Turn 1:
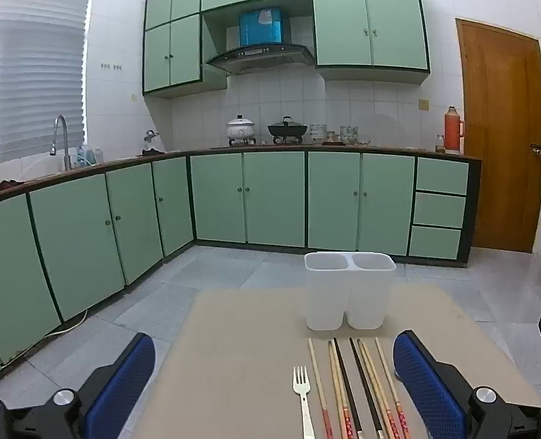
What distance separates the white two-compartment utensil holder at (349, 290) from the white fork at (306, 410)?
~20.7 cm
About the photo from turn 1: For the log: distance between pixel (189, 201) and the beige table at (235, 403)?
Just about 208.6 cm.
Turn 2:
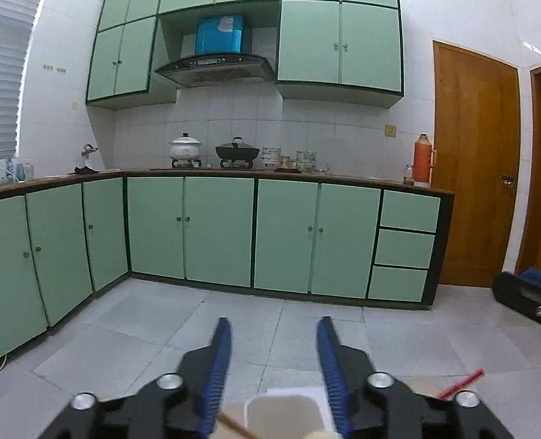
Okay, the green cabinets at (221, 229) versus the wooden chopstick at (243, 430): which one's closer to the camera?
The wooden chopstick, I think.
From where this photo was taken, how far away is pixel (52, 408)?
Approximately 70.5 cm.
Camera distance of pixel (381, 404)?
6.9 cm or so.
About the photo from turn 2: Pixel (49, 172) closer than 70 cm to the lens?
No.
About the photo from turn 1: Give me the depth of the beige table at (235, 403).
Looks like 32.9 cm.
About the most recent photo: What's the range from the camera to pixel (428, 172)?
Maybe 169.7 cm.
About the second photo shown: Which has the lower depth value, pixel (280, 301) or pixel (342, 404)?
Pixel (342, 404) is in front.
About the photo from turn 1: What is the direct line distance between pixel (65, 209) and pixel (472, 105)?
That's roughly 285.7 cm.
